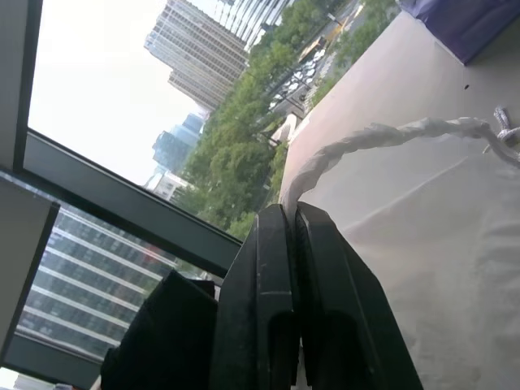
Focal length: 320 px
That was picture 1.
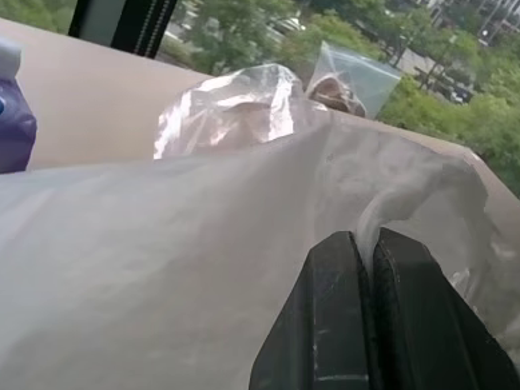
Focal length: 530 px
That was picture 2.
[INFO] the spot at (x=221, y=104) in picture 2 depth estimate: 42.2 cm.
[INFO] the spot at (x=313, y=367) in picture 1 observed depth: 6.6 cm.
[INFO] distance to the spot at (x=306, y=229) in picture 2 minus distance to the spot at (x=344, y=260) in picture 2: 3.9 cm.
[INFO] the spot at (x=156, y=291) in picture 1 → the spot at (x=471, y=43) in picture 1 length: 33.3 cm.
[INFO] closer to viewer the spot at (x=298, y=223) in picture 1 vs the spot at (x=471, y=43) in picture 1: The spot at (x=298, y=223) in picture 1.
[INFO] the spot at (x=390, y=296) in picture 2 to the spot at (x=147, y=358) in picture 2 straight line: 4.9 cm.
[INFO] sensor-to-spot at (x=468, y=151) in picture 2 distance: 93.2 cm.
